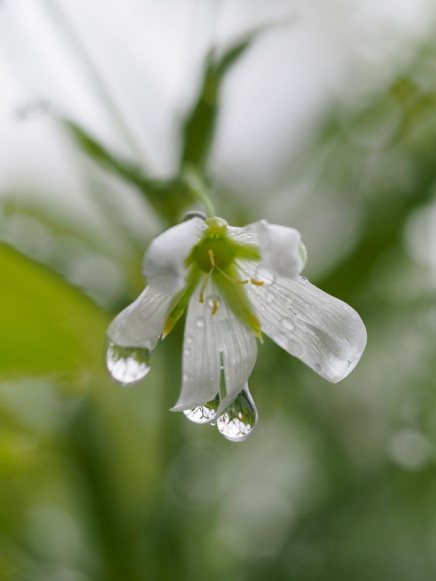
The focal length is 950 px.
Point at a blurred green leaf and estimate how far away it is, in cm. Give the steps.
Position in the image: (208, 104)
Edges: (183, 166), (256, 30)
Span in the image = sqrt((256 - 183)^2 + (166 - 30)^2) = 154 px
Real span ≈ 1.5 cm
Depth = focal length * real span / span in the image = 950 * 1.5 / 154 = 9.3 cm
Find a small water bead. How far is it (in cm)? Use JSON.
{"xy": [238, 418], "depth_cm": 6.8}
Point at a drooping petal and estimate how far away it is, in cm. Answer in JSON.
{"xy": [214, 350], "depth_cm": 7.5}
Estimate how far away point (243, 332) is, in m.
0.077
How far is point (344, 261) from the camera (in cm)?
11.1
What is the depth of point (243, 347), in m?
0.076
